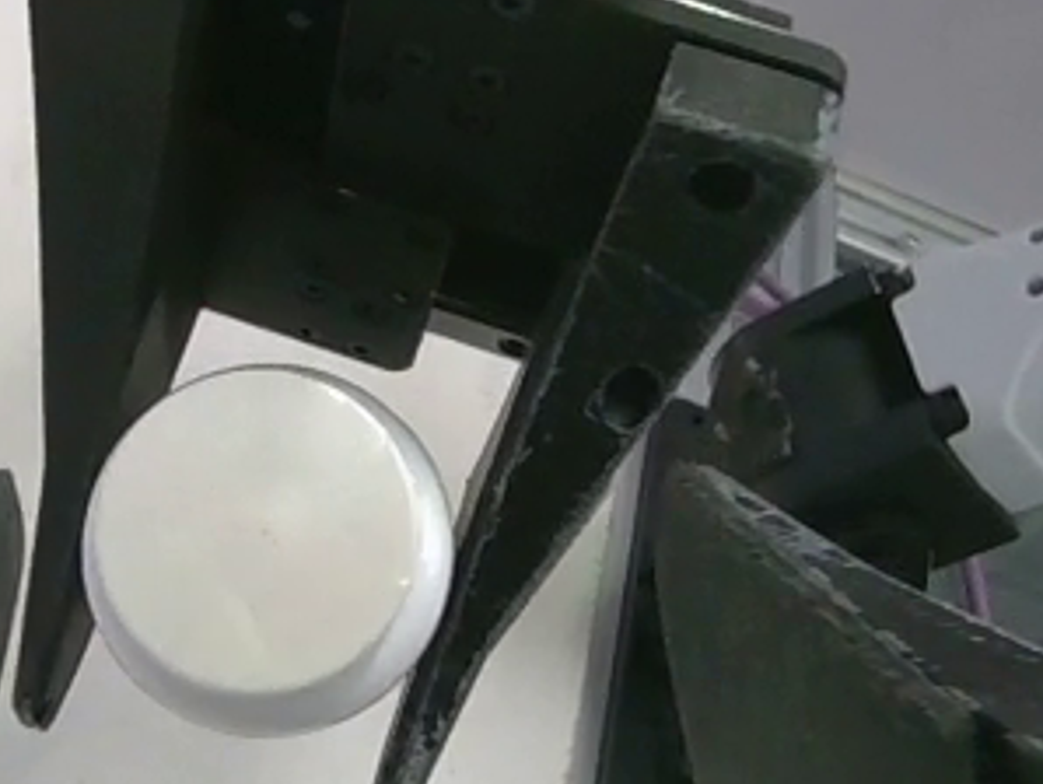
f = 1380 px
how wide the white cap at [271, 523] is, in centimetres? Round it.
~4 cm

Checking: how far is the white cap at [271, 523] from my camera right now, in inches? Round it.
~6 in

